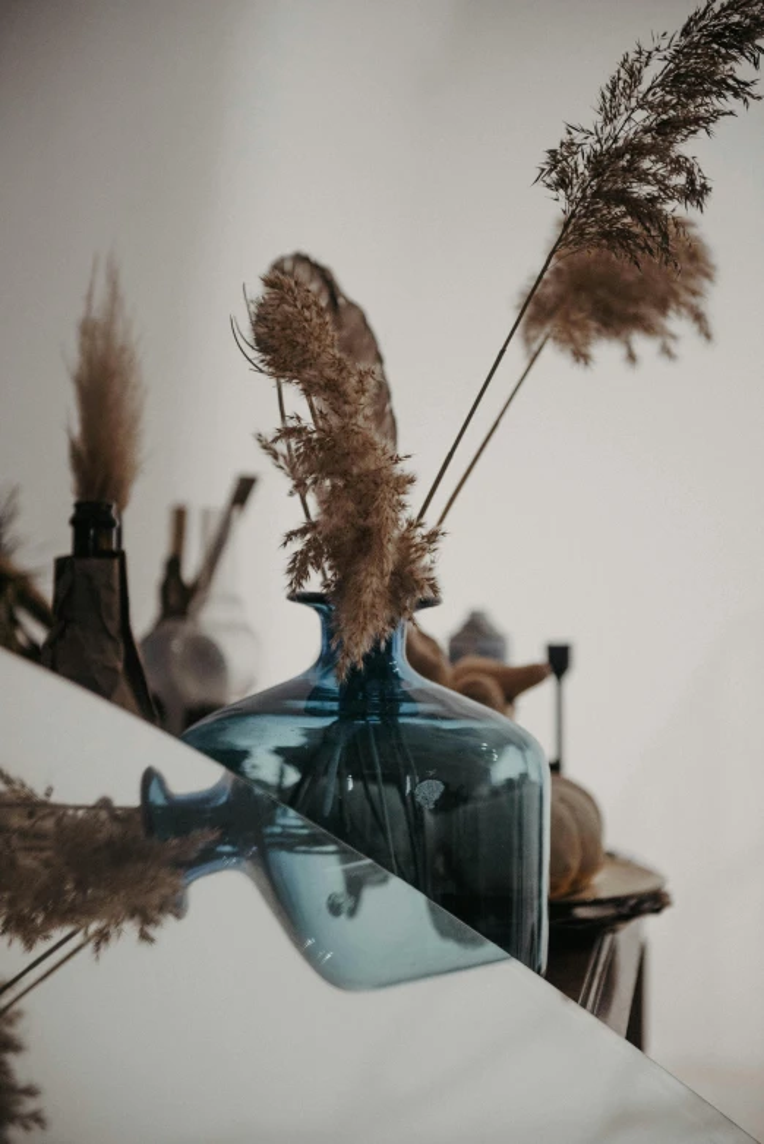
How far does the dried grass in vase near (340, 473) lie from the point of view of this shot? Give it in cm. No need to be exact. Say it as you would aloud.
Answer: seventy-one centimetres
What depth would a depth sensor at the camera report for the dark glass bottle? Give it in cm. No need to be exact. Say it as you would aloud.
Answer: eighty-nine centimetres
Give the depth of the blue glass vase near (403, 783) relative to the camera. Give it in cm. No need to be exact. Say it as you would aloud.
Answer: seventy-one centimetres
